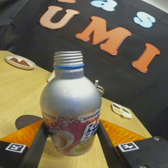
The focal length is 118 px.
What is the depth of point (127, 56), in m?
0.85
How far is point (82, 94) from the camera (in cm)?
10.5
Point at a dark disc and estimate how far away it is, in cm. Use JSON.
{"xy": [25, 120], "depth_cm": 27.8}
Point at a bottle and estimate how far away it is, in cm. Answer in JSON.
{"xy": [70, 104], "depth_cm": 10.1}
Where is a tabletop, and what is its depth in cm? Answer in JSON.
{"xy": [7, 90], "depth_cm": 38.7}
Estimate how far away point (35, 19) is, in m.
1.03
